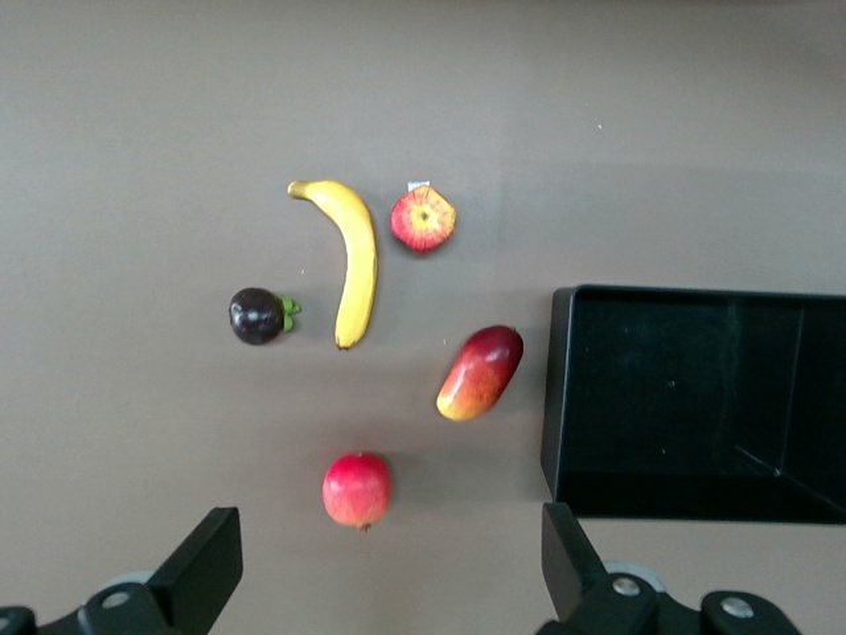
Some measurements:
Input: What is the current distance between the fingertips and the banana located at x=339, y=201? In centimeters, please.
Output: My estimate: 43.3 centimeters.
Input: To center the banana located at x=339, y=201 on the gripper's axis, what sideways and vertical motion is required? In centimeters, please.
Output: The gripper should go 8.4 centimeters to the left and 15.7 centimeters up.
